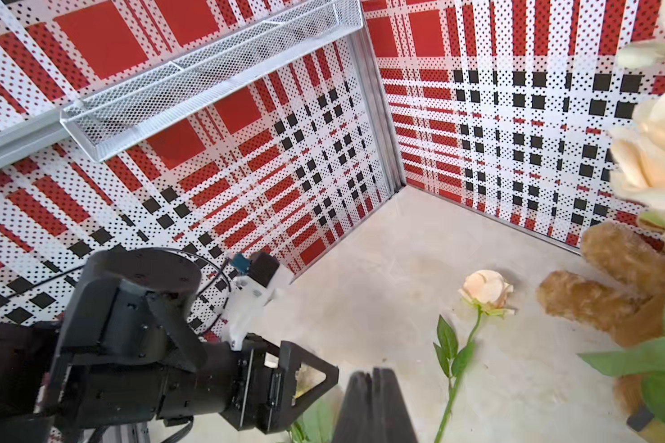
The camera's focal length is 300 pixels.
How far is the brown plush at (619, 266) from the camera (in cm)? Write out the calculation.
Actual size ≈ 12.1 cm
Edges: (593, 326), (634, 233)
Size in the image = sqrt((634 - 593)^2 + (326 - 233)^2) = 102 px
Distance = focal length * actual size / size in the image = 300 * 12.1 / 102 = 35.6 cm
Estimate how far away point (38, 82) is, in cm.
38.0
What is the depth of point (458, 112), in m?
0.60
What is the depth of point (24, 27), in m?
0.36
